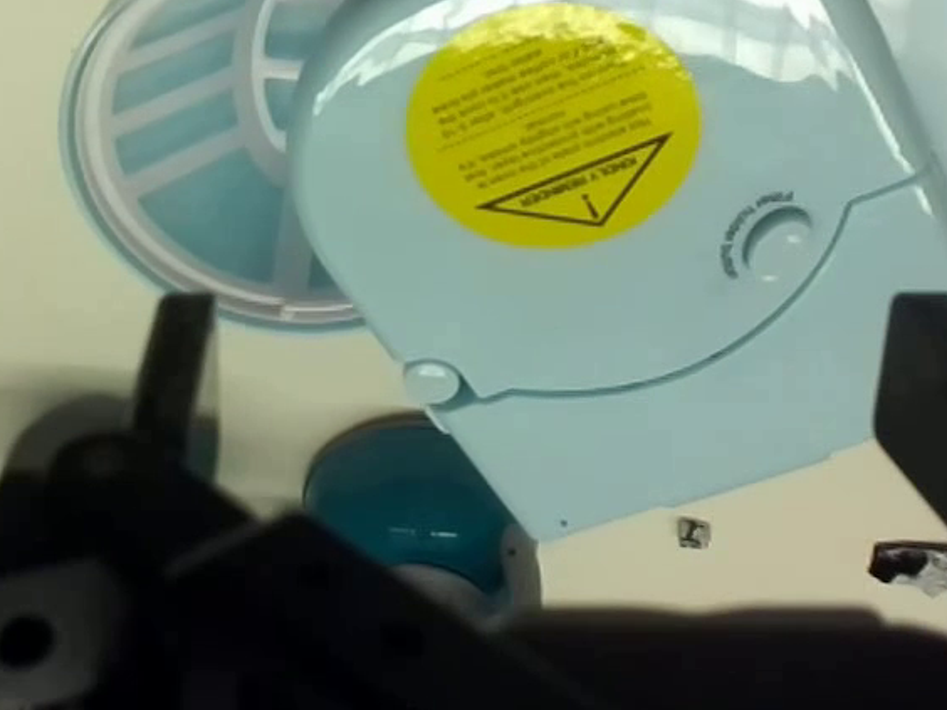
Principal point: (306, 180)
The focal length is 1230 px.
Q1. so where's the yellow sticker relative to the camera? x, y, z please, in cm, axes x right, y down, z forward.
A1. (5.6, -1.4, 27.2)

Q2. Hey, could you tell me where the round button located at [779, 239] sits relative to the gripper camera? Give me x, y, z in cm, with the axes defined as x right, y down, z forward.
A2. (10.9, 1.4, 28.1)

